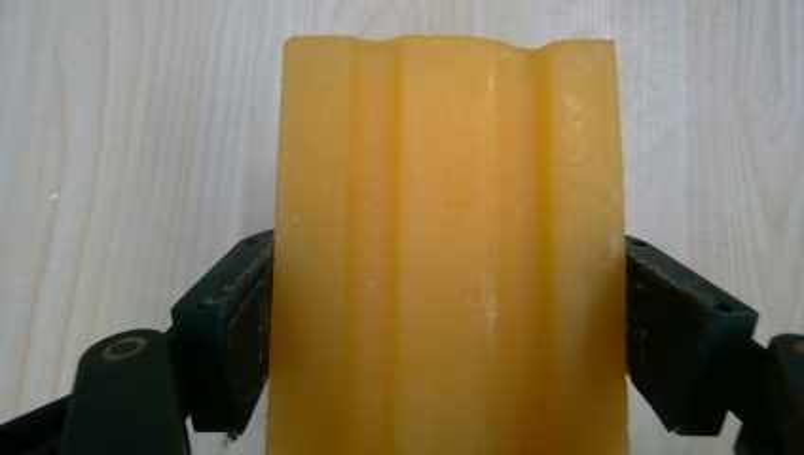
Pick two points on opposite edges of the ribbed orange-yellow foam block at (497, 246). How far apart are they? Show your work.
Physical span ≈ 6.3 cm
Edges: (275, 246), (622, 246)
Span in pixels = 622 − 275 = 347 px
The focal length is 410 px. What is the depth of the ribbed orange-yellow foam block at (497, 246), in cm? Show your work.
Depth = focal length × physical span / span in pixels = 410 × 6.3 / 347 = 7.4 cm
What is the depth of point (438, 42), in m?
0.075
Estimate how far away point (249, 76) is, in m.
0.174
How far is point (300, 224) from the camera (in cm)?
7.4
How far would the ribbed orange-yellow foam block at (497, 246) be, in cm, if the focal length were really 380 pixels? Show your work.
Depth = focal length × physical span / span in pixels = 380 × 6.3 / 347 = 6.9 cm
